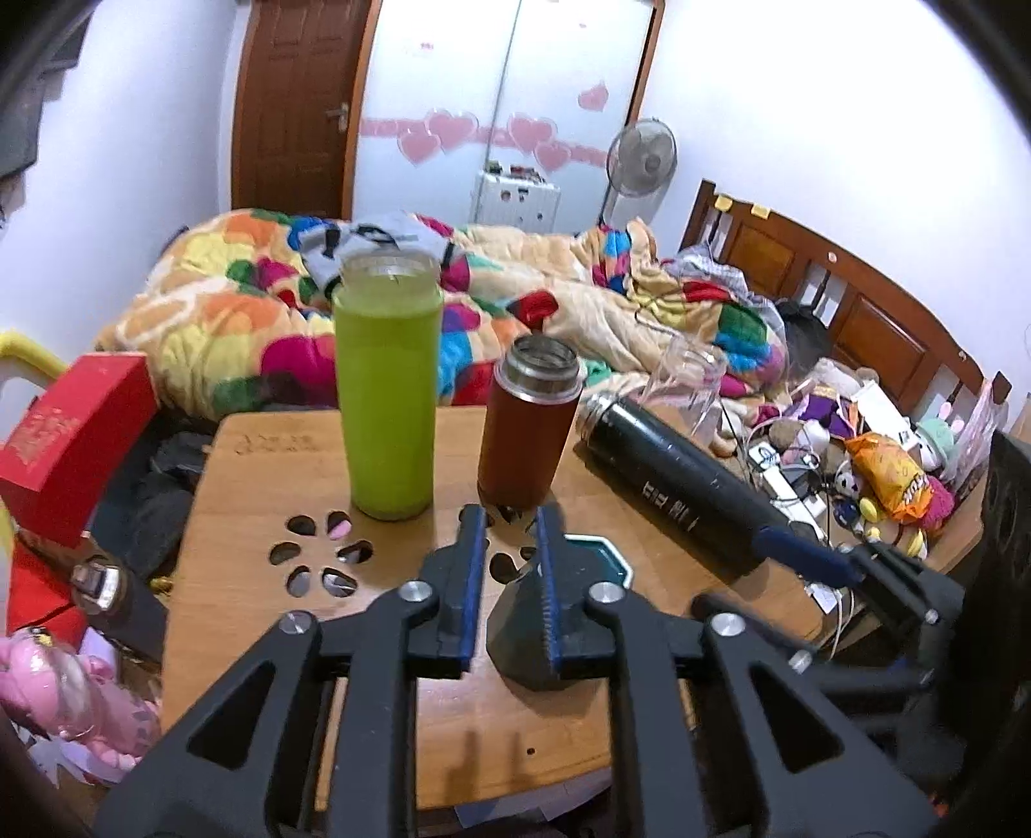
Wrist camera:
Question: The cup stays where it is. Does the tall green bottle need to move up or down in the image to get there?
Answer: down

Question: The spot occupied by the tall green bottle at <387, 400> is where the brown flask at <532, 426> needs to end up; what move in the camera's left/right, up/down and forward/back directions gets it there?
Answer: 3.3 inches to the left / 0.6 inches up / 1.7 inches back

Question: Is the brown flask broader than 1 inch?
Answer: yes

